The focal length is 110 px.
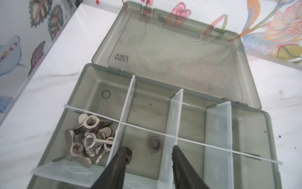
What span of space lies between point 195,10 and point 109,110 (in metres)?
0.286

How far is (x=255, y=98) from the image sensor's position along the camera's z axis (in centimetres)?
19.3

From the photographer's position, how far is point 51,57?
8.20 inches

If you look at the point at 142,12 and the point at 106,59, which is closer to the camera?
the point at 106,59

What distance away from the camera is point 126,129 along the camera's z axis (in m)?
0.181

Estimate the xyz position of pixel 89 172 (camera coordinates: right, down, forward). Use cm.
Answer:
(-7.6, 9.4, 13.2)

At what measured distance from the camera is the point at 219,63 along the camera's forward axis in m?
0.244

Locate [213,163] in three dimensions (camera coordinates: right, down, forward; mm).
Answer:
(96, 100, 158)

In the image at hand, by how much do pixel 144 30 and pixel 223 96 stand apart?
0.217 metres

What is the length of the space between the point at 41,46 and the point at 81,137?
0.239 m

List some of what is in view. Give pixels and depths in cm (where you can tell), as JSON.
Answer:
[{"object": "grey hex nut", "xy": [155, 145], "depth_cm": 17.9}, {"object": "dark nut", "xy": [130, 154], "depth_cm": 16.8}, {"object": "thin ring", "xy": [106, 94]}, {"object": "smoky-grey organiser box", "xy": [77, 86], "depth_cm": 15.0}, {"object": "box lid", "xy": [176, 53], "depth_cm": 24.0}]

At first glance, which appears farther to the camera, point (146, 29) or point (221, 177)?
point (146, 29)

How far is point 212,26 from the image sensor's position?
27.4cm

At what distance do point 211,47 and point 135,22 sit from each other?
0.631 feet

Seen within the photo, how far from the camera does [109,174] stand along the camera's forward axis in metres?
0.063

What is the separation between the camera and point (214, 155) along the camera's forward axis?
0.519ft

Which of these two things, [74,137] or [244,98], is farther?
[244,98]

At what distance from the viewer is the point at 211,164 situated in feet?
0.529
